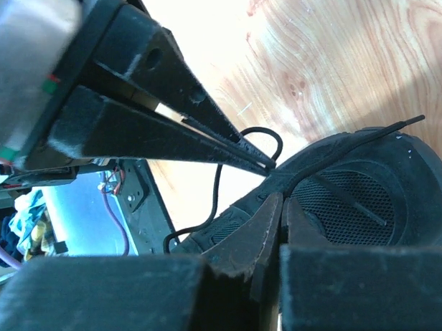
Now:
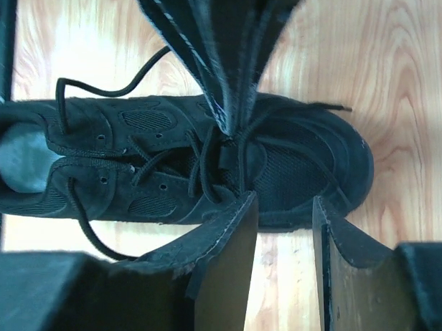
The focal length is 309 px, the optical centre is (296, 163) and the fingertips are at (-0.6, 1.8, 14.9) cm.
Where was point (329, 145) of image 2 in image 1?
[372, 176]
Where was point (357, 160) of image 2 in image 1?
[410, 177]
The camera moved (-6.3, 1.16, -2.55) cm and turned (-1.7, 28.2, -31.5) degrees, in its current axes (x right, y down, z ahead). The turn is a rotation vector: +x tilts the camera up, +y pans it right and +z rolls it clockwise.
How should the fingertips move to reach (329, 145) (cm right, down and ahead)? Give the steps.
In image 1: (372, 176)
Lens distortion: small
Corrected for the turn = (372, 176) rotated by (1.7, -28.2, 31.5) degrees = (209, 163)
Parallax in x = 209 - 329 = -120 px
Pixels from centre = 209 - 296 = -87 px
Depth = (focal length * move right - pixels from centre * move ahead) / parallax = (309 * (-6.3) - (-87) * (-2.55)) / (-120) = (-1946.7 - 221.85) / (-120) = -2168.55 / (-120) = 18.1 cm
Right of the camera = (x - centre x) * depth / focal length = (329 - 296) * 18.1 / 309 = 1.9 cm
Down from the camera = (y - centre y) * depth / focal length = (145 - 163) * 18.1 / 309 = -1.1 cm
From the fingertips = (right, down, depth) - fingertips = (1.9, -1.1, 18.1) - (-0.6, 1.8, 14.9) = (2.5, -2.9, 3.2) cm
Between the fingers? no
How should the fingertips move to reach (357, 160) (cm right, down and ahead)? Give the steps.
In image 1: (410, 177)
Lens distortion: small
Corrected for the turn = (410, 177) rotated by (1.7, -28.2, 31.5) degrees = (240, 182)
Parallax in x = 240 - 357 = -117 px
Pixels from centre = 240 - 296 = -56 px
Depth = (focal length * move right - pixels from centre * move ahead) / parallax = (309 * (-6.3) - (-56) * (-2.55)) / (-117) = (-1946.7 - 142.8) / (-117) = -2089.5 / (-117) = 17.9 cm
Right of the camera = (x - centre x) * depth / focal length = (357 - 296) * 17.9 / 309 = 3.5 cm
Down from the camera = (y - centre y) * depth / focal length = (160 - 163) * 17.9 / 309 = -0.2 cm
From the fingertips = (right, down, depth) - fingertips = (3.5, -0.2, 17.9) - (-0.6, 1.8, 14.9) = (4.1, -2.0, 3.0) cm
Between the fingers? no
